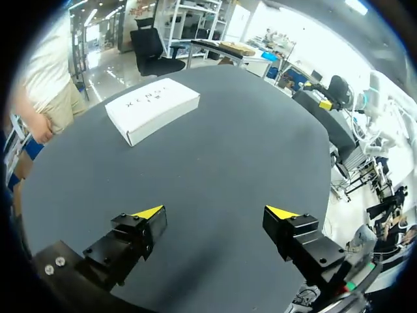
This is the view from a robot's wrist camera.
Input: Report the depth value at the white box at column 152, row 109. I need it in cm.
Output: 25.7 cm
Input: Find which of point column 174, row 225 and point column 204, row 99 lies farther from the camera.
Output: Point column 204, row 99
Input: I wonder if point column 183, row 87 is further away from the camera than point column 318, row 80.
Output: No
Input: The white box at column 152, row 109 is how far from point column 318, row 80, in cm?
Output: 451.1 cm
